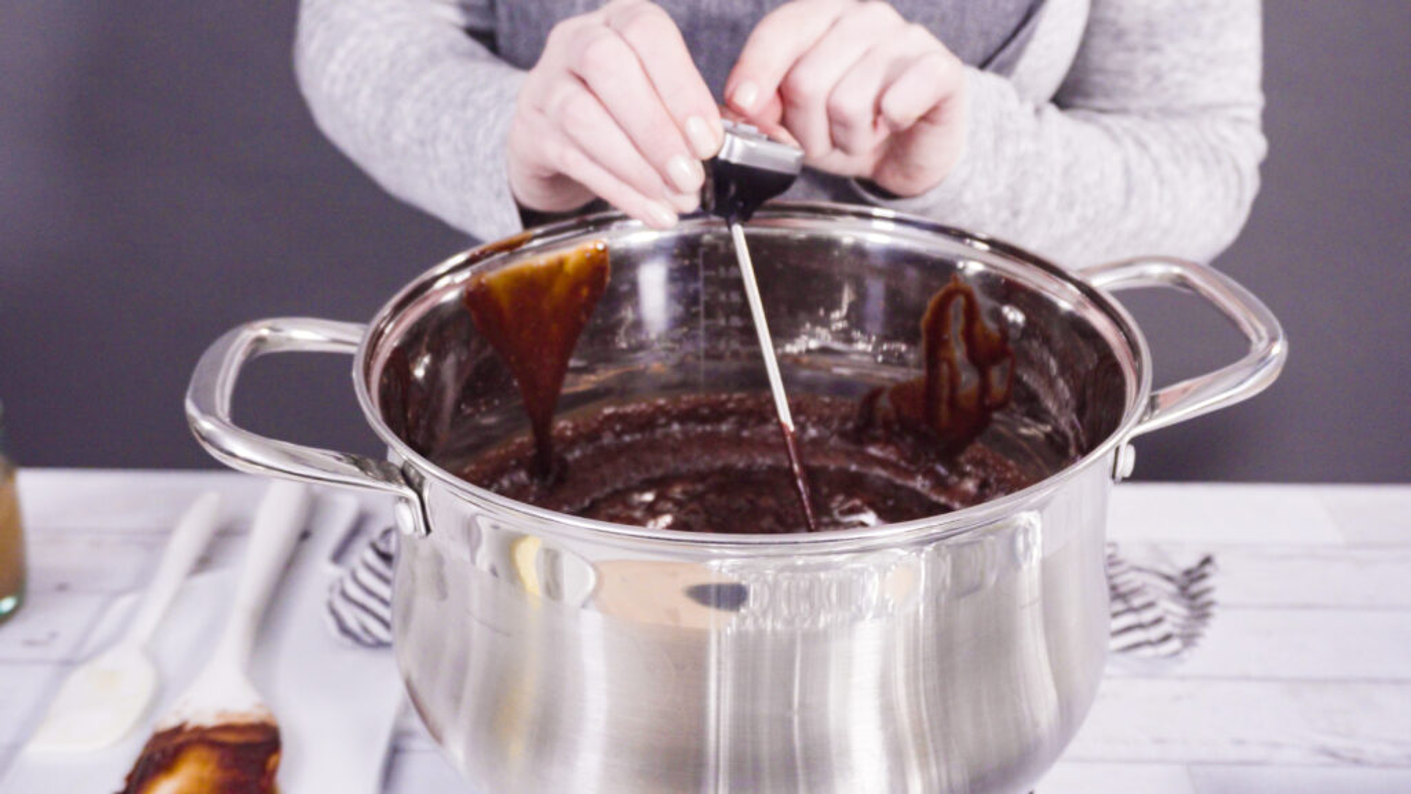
In this picture, how far from the camera is the pot handle located at (272, 450)? Use m. Leave out the unit.
0.560

i need the depth for the white spatula located at (223, 687)
Use m. Leave out the unit.
0.705

Let me check the distance from the pot handle located at (272, 450) to the white spatula located at (223, 687). Use m. Leave out the unit.
0.184

